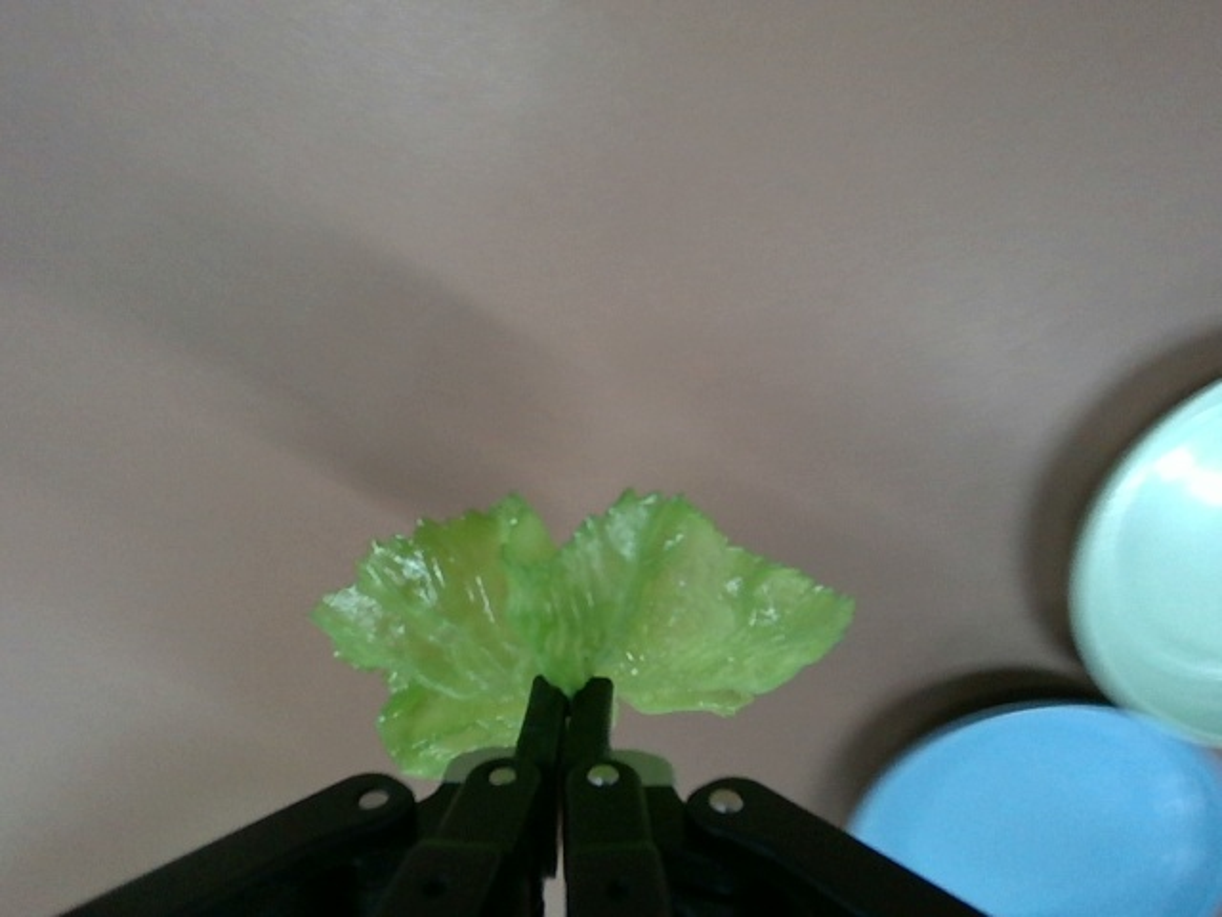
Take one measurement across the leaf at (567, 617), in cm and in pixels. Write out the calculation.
Physical size ≈ 10.1 cm
Endpoints: (347, 664), (793, 569)
Size in the image = √((793 - 347)² + (664 - 569)²) = 456 px
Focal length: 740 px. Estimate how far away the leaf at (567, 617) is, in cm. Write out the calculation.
Distance = focal length × physical size / size in the image = 740 × 10.1 / 456 = 16.4 cm
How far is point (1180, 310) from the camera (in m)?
0.316
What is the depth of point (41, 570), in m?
0.384
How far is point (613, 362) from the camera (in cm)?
33.5
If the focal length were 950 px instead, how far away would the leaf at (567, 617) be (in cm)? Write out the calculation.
Distance = focal length × physical size / size in the image = 950 × 10.1 / 456 = 21.0 cm
